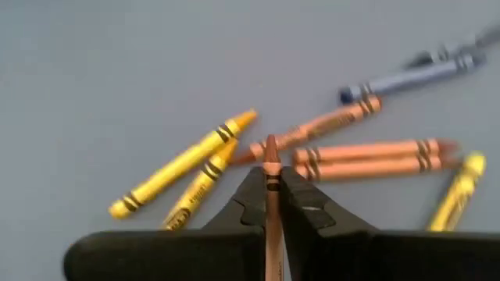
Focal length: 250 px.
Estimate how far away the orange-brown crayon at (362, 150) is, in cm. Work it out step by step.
True span ≈ 9.4 cm
Edges: (293, 156), (457, 144)
Span in the image = √((457 − 293)² + (156 − 144)²) = 164 px
Distance from the camera = focal length × true span ÷ span in the image = 250 × 9.4 ÷ 164 = 14.3 cm
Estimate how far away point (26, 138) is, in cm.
14.7
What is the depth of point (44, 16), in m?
0.169
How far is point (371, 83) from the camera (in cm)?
15.2
